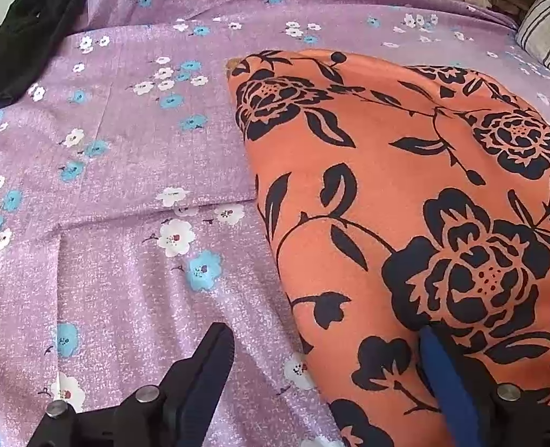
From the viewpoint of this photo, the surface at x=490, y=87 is 205 millimeters away.
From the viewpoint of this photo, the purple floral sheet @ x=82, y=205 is 203 millimeters away.
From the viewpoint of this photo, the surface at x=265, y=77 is 209 millimeters away.
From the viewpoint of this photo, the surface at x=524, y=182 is 142 millimeters away.
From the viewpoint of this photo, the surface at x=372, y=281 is 112 millimeters away.
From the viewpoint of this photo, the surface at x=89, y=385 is 128 millimeters away.
